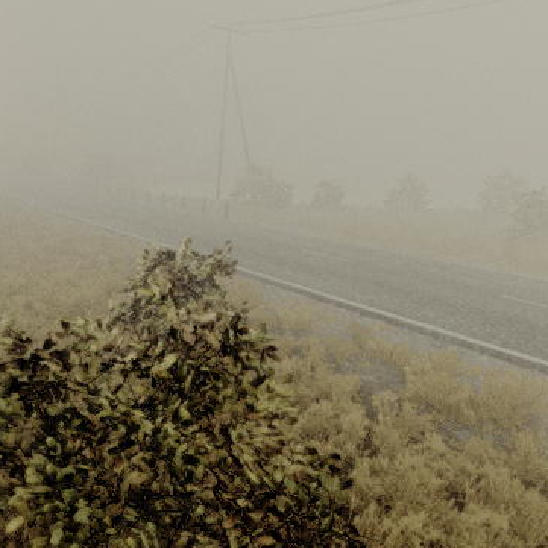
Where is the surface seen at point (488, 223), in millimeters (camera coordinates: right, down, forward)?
(11245, -2505, 29174)

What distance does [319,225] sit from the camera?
26742 mm

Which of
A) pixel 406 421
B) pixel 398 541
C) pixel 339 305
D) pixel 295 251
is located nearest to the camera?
pixel 398 541

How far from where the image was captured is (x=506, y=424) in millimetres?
7874

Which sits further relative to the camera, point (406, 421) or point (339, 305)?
point (339, 305)

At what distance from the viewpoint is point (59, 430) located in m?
3.42

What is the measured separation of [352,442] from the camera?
24.1 ft

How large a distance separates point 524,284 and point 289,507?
14.3m

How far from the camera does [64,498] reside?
3029 millimetres

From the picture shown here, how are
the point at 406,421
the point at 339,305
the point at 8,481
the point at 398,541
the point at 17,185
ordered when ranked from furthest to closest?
the point at 17,185
the point at 339,305
the point at 406,421
the point at 398,541
the point at 8,481

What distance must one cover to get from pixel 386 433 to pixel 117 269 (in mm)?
10827

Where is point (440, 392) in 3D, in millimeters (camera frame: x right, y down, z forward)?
(2618, 1950, 8260)

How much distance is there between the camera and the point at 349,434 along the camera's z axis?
7371 millimetres

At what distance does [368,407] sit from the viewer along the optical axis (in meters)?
8.47

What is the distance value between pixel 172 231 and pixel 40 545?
2085 centimetres

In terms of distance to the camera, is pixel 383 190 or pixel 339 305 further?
pixel 383 190

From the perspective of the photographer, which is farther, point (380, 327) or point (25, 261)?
point (25, 261)

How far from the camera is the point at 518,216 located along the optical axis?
24.4 m

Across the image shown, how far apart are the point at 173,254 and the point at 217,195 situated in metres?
29.9

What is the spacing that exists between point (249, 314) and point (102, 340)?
7.61 meters

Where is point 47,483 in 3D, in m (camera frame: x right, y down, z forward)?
(-1.59, 1.48, 3.08)
